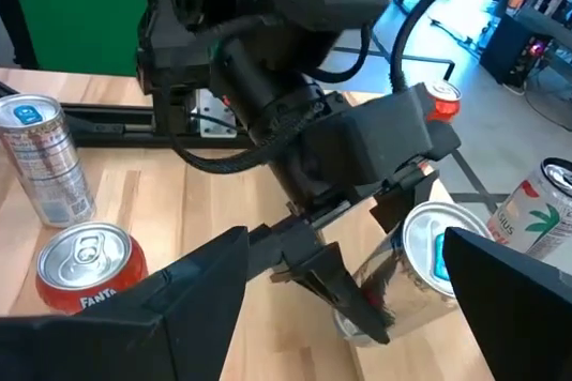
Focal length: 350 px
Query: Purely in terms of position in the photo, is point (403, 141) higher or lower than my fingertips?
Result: Higher
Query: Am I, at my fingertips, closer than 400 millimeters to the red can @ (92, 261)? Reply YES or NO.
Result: YES
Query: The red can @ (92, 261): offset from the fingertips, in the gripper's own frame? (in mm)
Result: Left: 163 millimeters, then down: 73 millimeters, then forward: 101 millimeters
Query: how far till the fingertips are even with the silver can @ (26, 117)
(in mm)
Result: 200 millimeters
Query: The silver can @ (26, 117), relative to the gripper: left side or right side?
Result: Left
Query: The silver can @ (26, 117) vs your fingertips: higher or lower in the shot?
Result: Higher
